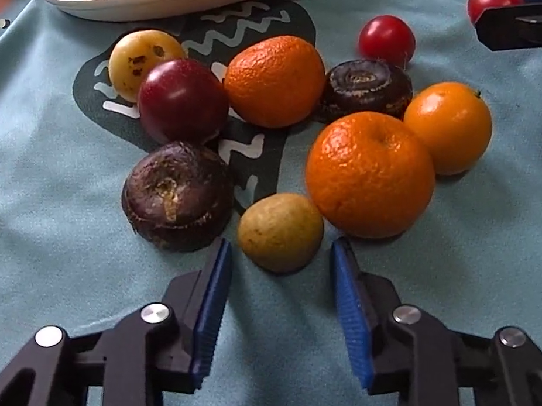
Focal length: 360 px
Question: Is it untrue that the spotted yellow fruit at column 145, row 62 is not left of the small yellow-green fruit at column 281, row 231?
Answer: yes

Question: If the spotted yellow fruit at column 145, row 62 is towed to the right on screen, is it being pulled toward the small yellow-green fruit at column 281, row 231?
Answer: yes

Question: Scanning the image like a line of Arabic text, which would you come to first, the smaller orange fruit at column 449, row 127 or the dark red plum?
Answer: the smaller orange fruit

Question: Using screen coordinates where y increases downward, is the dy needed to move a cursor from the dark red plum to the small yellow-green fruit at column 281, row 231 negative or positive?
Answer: positive

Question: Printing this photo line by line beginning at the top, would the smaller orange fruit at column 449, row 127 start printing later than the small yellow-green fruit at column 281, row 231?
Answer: no

